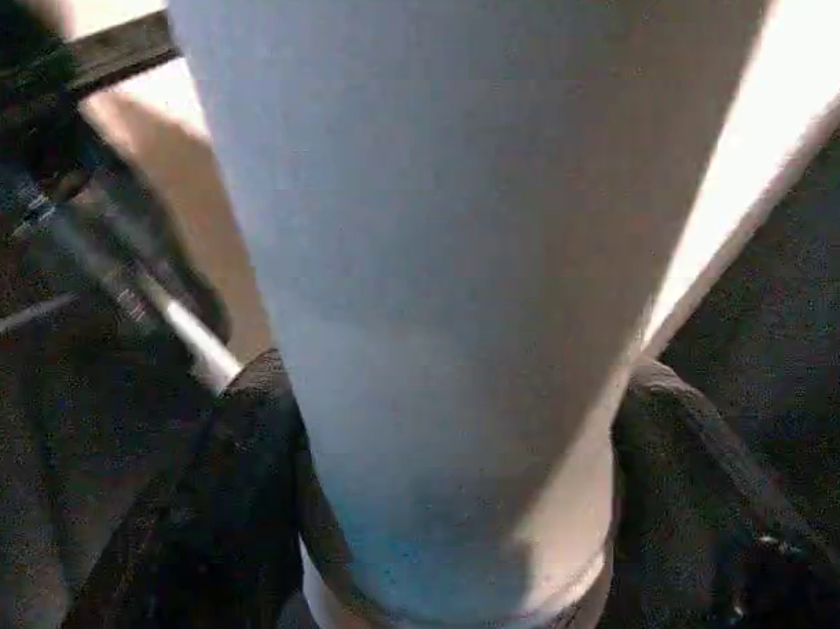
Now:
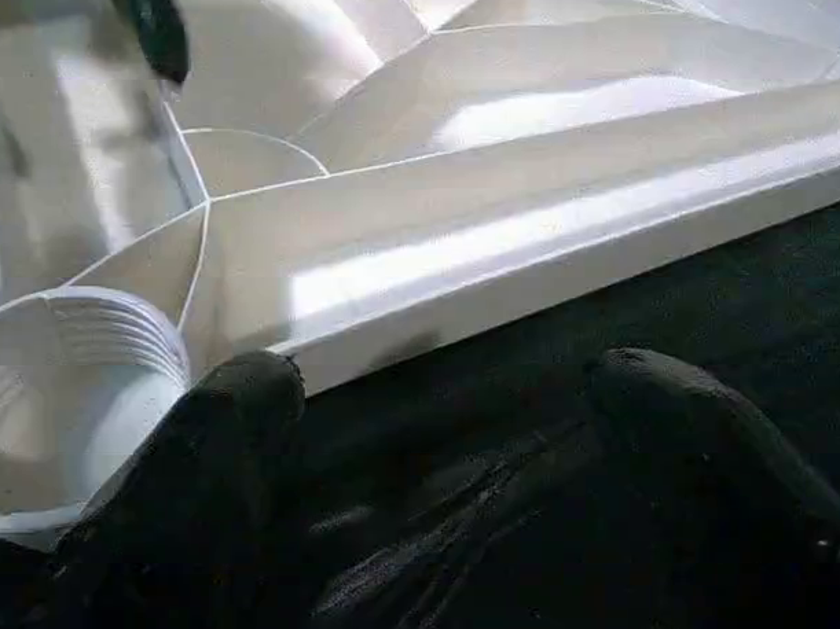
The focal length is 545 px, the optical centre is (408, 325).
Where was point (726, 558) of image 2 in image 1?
on the gripper
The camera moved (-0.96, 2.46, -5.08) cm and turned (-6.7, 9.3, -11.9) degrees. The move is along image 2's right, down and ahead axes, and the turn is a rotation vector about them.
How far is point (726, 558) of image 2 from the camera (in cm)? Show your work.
Same point in image 1: it moves with the camera, so can't triangulate
Depth ≈ 7.3 cm
